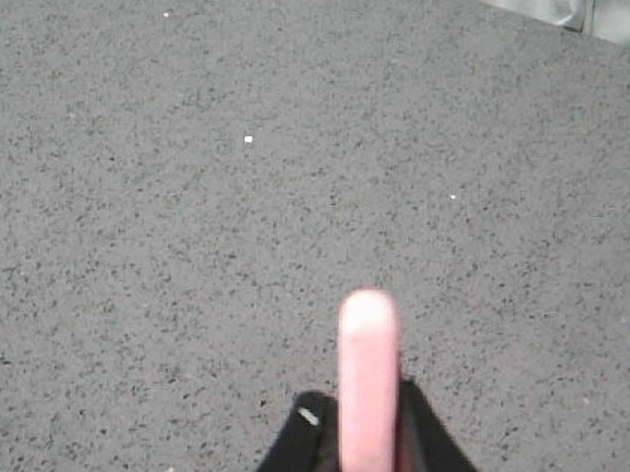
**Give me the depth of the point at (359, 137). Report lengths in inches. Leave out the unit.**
17.4

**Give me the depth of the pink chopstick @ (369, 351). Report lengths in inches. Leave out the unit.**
3.6

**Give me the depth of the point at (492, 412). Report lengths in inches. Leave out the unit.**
12.5

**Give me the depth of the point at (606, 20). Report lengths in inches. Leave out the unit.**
20.0

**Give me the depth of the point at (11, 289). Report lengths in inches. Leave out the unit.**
14.2

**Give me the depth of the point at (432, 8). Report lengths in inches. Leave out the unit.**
21.3

